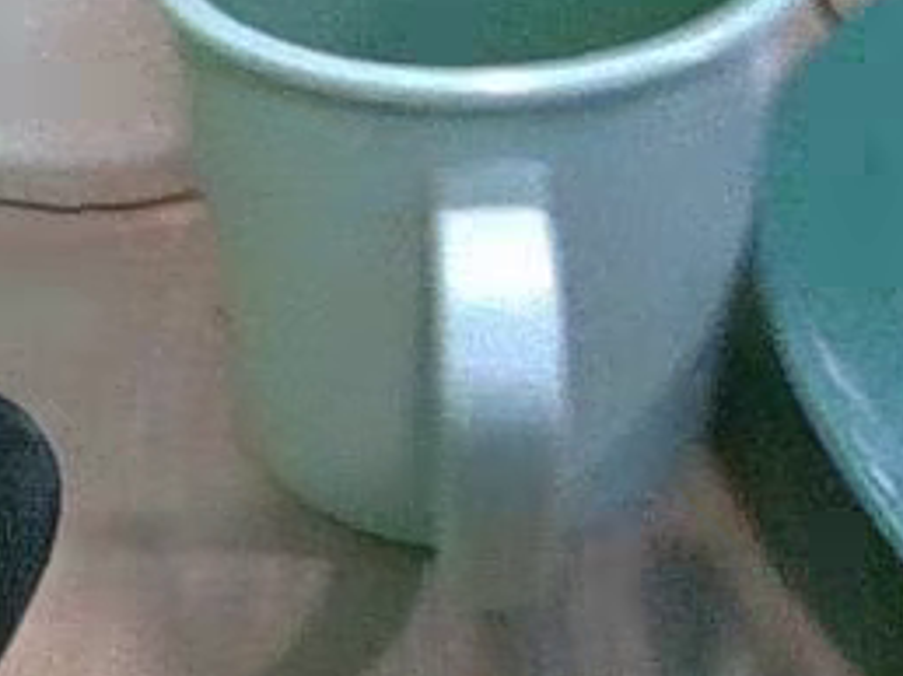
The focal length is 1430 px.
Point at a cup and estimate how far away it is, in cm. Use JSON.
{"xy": [488, 187], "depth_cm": 15.9}
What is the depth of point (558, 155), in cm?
15.9
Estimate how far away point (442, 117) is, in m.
0.156
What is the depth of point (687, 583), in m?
0.198
